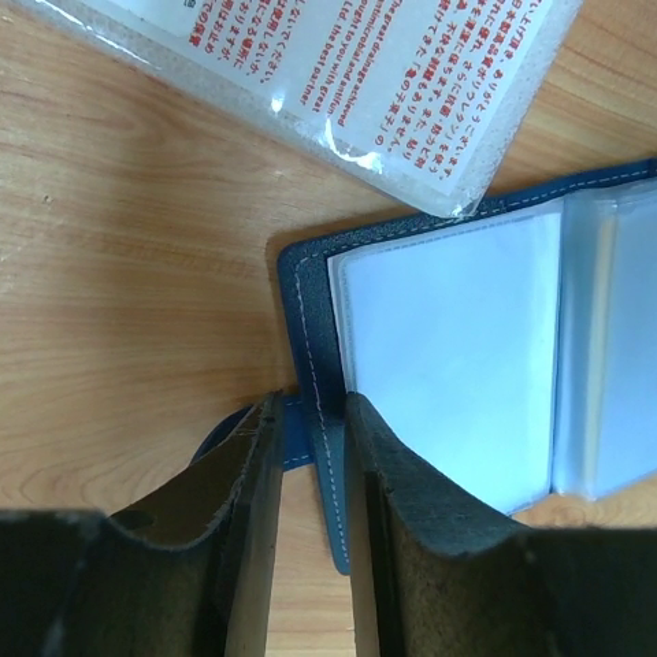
Distance from the claw tips to the card holder @ (619, 286) is estimated at 0.086 m.
